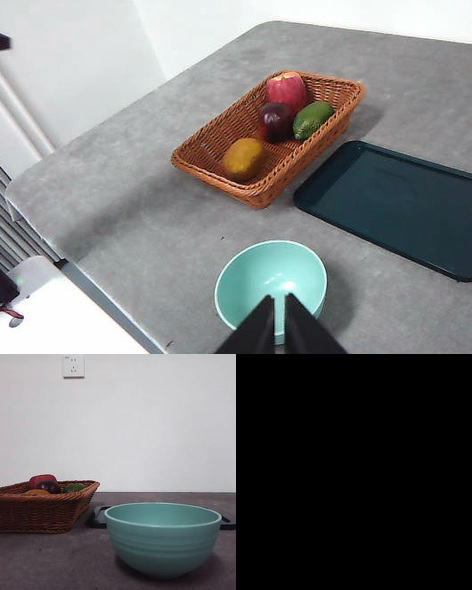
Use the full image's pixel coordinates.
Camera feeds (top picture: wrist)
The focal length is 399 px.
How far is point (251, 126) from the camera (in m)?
0.695
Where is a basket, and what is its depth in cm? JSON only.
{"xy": [210, 159], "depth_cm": 65.4}
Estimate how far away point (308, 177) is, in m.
0.606
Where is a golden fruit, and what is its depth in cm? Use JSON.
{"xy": [242, 159], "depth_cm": 56.7}
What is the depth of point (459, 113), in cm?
64.0
